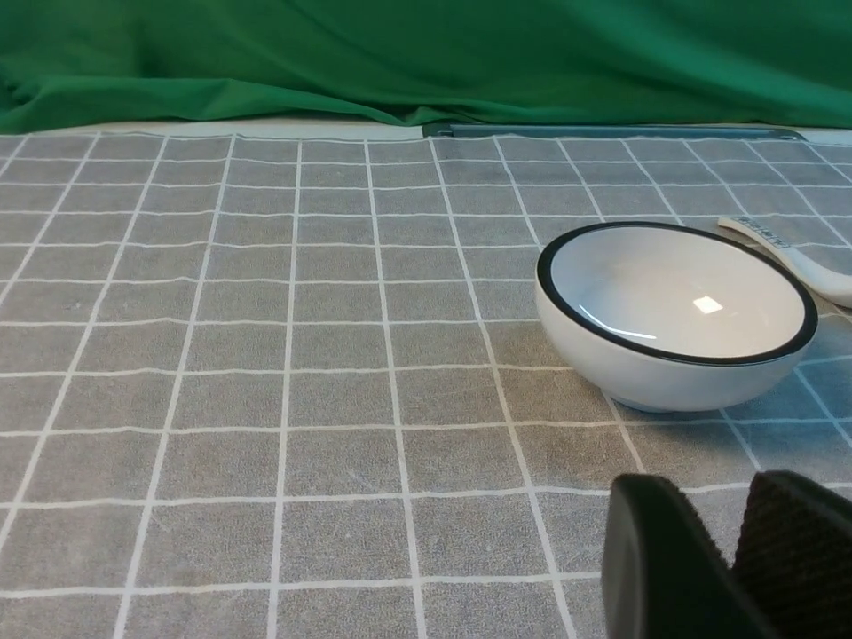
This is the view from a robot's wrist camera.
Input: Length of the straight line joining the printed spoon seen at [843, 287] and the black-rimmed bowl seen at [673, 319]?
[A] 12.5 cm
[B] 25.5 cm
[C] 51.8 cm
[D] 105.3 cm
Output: A
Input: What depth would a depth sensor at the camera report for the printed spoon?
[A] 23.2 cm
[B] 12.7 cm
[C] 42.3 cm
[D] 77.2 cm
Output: C
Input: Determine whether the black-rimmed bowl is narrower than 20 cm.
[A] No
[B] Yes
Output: B
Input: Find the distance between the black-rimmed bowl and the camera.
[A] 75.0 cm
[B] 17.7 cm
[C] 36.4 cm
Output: C
